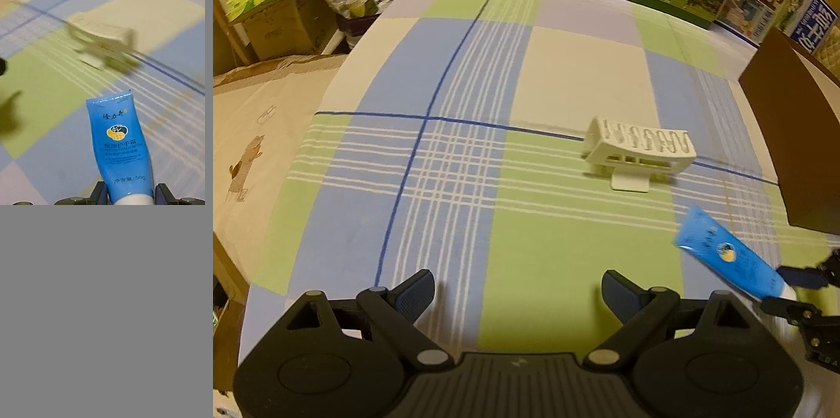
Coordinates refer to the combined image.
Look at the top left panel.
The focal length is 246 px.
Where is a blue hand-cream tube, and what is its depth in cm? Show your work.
Location: (122, 146)
Endpoints: (100, 173), (150, 159)
Apparent size = √((150 - 100)² + (173 - 159)²) = 52 px
Real size ≈ 3.3 cm
Depth = focal length · real size / apparent size = 246 · 3.3 / 52 = 15.6 cm
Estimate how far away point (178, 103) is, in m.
0.23
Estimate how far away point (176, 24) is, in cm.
31.0
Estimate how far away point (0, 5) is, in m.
1.03
